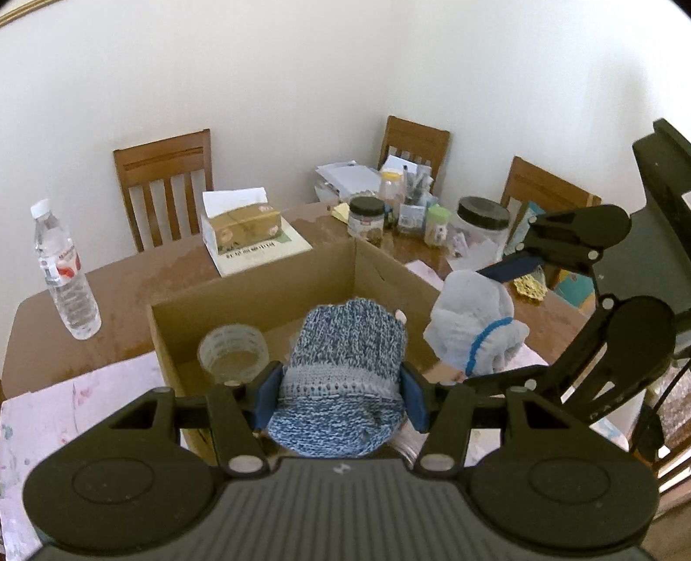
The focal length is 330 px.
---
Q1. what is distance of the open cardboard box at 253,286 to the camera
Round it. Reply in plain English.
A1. Around 38 centimeters.

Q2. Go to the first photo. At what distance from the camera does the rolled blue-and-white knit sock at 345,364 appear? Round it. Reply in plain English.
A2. The depth is 13 centimeters.

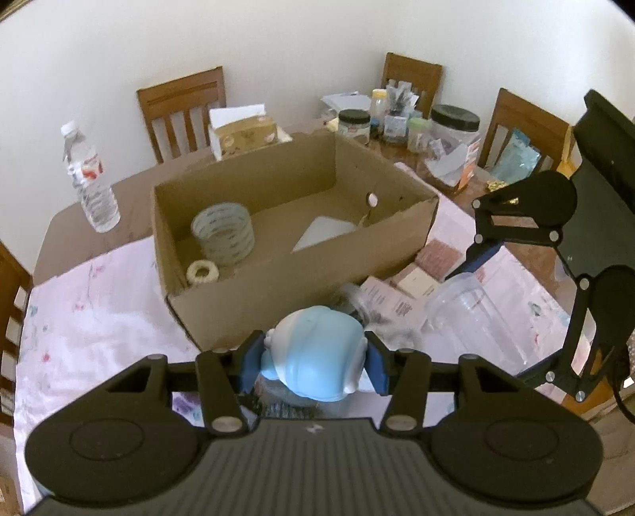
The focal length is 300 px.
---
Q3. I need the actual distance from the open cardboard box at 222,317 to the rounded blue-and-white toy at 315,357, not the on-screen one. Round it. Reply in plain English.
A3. 16 centimeters or so.

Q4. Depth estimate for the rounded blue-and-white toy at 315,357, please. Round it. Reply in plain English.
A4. I'd estimate 12 centimeters.

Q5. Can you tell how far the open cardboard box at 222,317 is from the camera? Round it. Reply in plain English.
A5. Roughly 25 centimeters.

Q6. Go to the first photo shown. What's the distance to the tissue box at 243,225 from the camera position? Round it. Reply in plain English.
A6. Maybe 55 centimeters.

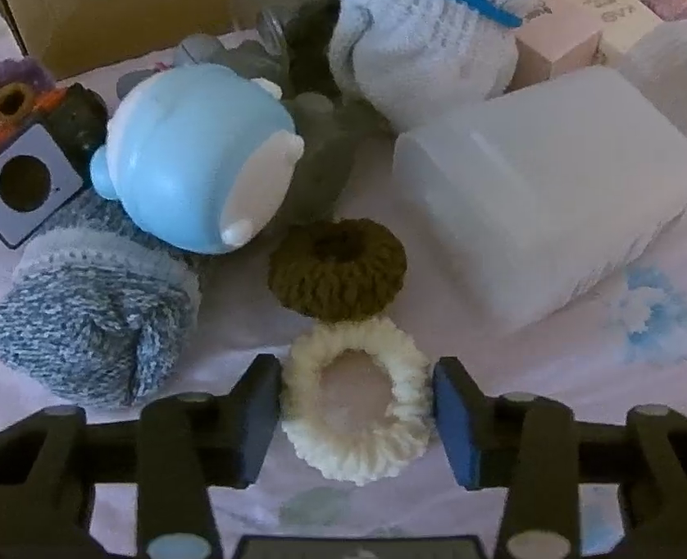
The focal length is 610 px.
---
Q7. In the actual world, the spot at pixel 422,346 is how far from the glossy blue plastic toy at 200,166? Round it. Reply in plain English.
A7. 9 centimeters

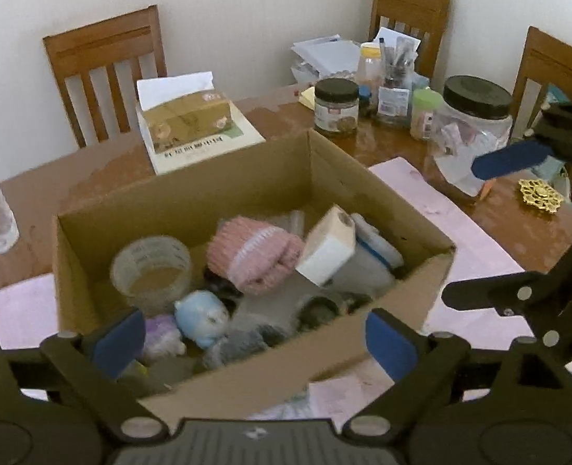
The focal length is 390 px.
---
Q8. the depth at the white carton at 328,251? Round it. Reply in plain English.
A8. Somewhere near 29 centimeters.

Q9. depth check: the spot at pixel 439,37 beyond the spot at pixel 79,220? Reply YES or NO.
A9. YES

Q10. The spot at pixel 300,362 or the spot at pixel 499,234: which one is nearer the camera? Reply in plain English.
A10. It looks like the spot at pixel 300,362 is nearer.

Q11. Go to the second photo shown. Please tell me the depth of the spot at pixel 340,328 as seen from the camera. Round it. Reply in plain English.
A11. 13 centimeters, roughly.

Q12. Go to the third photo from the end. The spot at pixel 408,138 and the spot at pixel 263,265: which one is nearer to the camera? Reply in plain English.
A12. I'd say the spot at pixel 263,265.

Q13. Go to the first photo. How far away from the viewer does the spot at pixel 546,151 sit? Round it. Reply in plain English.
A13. Around 95 centimeters.

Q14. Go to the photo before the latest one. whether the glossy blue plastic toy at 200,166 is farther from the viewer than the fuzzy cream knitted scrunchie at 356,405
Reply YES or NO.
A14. NO

